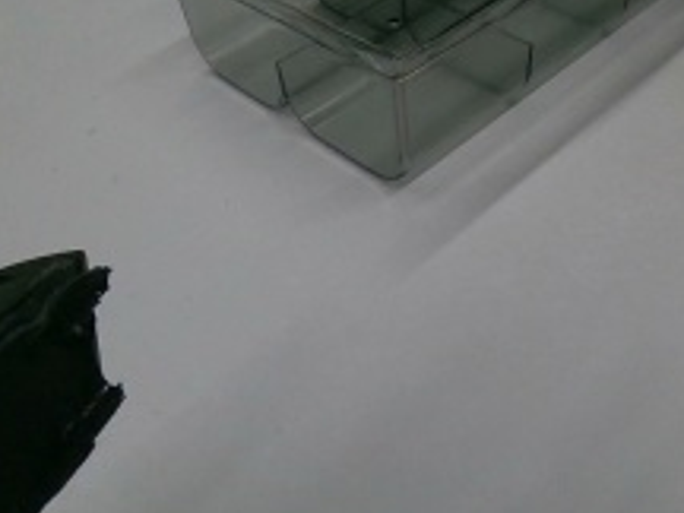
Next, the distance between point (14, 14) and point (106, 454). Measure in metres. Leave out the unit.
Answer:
0.253
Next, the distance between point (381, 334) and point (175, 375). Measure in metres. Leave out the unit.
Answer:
0.057
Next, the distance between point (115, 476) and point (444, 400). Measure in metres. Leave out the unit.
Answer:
0.084
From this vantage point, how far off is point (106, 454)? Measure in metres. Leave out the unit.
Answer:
0.177
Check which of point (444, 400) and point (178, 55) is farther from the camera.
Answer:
point (178, 55)
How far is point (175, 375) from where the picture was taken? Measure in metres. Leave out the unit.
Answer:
0.191
